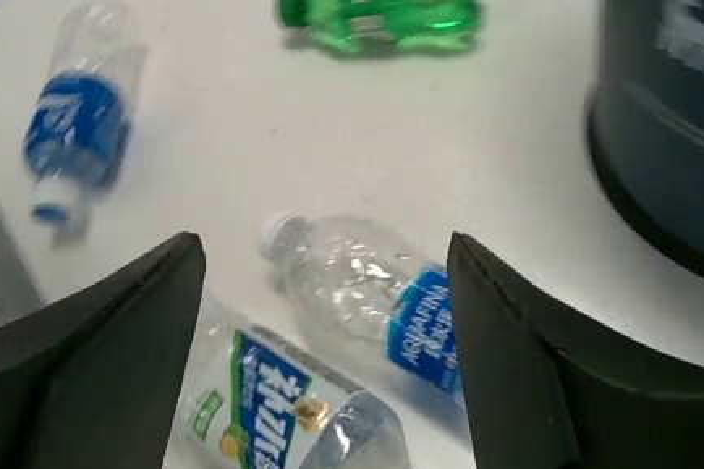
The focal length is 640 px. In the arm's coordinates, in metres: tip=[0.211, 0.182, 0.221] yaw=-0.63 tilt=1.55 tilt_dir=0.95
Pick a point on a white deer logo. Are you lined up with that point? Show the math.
White deer logo: at (687, 39)
Where the gripper would land, going straight down: (452, 467)
Error right in the image ≈ 0.121 m
Error up in the image ≈ 0.111 m
Image right, in the arm's axes = (cos(yaw), sin(yaw)) = (cos(-0.63), sin(-0.63)) = (0.808, -0.589)
Image up, in the arm's axes = (-sin(yaw), cos(yaw)) = (0.589, 0.808)
Move = error right * image right + error up * image up = 0.121 * (0.808, -0.589) + 0.111 * (0.589, 0.808) = (0.163, 0.018) m
New position = tip + move = (0.211, 0.182) + (0.163, 0.018) = (0.374, 0.200) m
Length of the move = sqrt(0.163^2 + 0.018^2) = 0.164 m
Lined up (within 0.02 m)? 0.164 >= 0.02, so no
